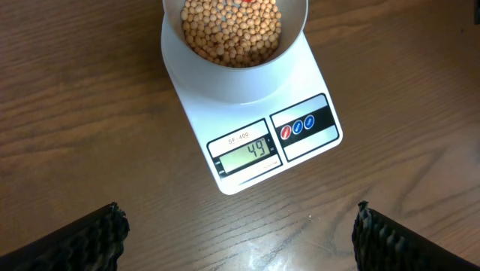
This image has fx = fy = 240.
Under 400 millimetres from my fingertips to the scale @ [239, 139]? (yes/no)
yes
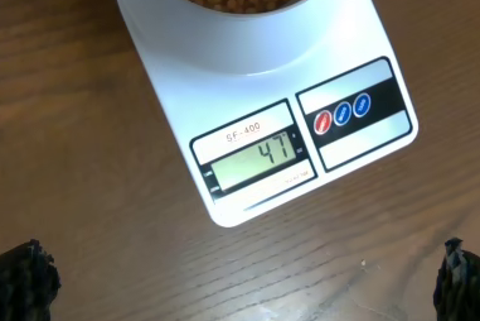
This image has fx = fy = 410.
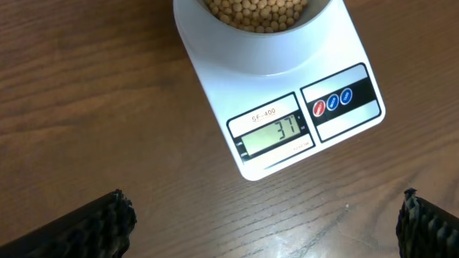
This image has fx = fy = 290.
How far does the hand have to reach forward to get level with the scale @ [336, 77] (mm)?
182
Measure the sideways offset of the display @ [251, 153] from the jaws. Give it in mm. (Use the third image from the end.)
right: 11
